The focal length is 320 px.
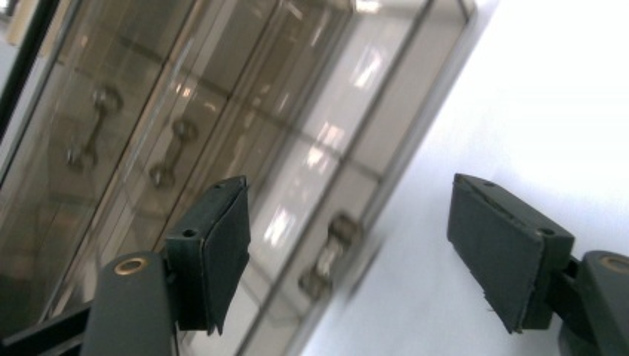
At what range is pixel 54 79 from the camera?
0.383ft

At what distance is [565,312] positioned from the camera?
0.06 m

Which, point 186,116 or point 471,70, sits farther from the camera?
point 186,116

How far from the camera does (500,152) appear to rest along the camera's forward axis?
0.362ft

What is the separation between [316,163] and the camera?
164 mm

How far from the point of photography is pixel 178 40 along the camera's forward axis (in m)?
0.14

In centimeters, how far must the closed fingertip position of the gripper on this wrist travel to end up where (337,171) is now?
4.2

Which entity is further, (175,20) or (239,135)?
(239,135)

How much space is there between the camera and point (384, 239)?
129 millimetres

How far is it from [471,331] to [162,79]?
0.15 metres

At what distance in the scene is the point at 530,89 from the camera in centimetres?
10.9

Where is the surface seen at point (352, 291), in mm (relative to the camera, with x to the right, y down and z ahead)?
(15, 47, 133)

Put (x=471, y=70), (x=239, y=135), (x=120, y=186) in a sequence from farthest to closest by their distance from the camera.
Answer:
(x=239, y=135), (x=120, y=186), (x=471, y=70)

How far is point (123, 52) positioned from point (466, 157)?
0.14 metres

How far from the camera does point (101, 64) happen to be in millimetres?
124

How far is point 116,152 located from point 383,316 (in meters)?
0.13

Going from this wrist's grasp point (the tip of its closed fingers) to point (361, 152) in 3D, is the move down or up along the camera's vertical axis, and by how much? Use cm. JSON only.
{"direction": "up", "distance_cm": 1.9}

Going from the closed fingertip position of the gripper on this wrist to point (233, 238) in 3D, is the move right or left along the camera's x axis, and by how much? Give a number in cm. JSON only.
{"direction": "left", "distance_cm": 3.1}

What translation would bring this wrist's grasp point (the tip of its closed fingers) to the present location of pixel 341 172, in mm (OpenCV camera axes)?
(3, -10, 38)

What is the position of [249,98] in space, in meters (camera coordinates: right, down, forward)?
(-0.034, -0.041, 0.167)

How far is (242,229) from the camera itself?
3.64 inches

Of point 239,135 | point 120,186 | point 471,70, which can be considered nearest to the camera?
point 471,70

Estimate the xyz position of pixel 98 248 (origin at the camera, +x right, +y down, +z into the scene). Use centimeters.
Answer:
(-10.3, 3.4, 15.3)

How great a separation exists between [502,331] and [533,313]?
0.122 feet

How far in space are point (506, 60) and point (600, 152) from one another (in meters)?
0.04

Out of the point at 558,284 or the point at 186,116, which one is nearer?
the point at 558,284

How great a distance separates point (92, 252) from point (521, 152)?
0.19m
